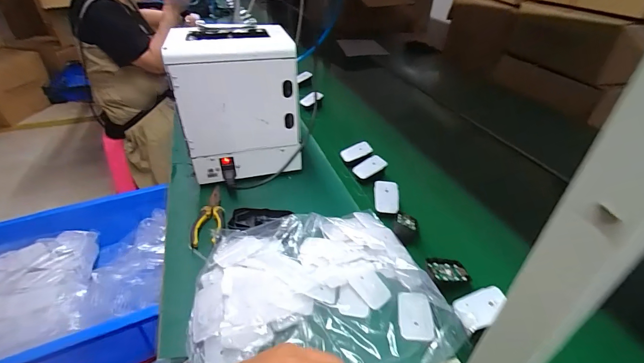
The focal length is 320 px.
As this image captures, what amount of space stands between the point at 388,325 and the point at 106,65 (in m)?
1.268

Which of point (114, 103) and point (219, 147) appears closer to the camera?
point (219, 147)

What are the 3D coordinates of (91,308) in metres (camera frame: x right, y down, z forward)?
(-0.442, 0.243, 0.642)

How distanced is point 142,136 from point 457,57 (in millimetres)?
1463

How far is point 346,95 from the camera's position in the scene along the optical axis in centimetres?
100.7

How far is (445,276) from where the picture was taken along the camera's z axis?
18.62 inches

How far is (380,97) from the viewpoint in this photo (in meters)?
1.808

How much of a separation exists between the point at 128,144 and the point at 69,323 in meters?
0.887

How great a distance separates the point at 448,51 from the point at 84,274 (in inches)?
64.52

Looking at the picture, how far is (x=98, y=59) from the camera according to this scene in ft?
3.753

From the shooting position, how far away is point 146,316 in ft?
1.906

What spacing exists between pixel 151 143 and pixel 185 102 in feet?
2.978

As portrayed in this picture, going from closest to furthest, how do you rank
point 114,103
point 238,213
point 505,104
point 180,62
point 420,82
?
point 180,62 → point 238,213 → point 114,103 → point 505,104 → point 420,82

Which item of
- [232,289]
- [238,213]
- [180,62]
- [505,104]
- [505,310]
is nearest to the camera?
[505,310]

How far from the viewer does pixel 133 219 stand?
0.860 meters

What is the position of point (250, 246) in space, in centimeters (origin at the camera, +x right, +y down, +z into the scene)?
(-10.9, 10.0, 50.4)

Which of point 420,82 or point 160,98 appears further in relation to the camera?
point 420,82

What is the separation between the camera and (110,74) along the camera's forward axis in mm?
1181

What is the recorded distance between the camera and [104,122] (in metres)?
1.318

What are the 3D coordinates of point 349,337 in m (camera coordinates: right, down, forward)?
(0.037, 0.202, 0.420)

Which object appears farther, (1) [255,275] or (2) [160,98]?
(2) [160,98]

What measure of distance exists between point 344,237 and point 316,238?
47 mm

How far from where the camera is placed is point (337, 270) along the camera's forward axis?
0.481 m
